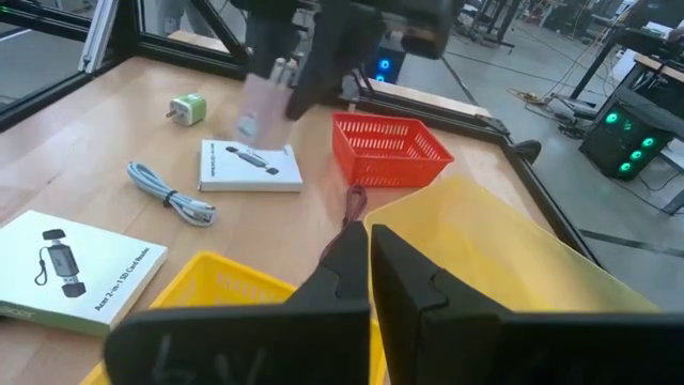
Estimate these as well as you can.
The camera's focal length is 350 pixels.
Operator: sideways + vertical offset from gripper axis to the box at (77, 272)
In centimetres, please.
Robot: left 20.6 cm; down 9.1 cm
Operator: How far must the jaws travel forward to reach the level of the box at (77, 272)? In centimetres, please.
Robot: 12.4 cm
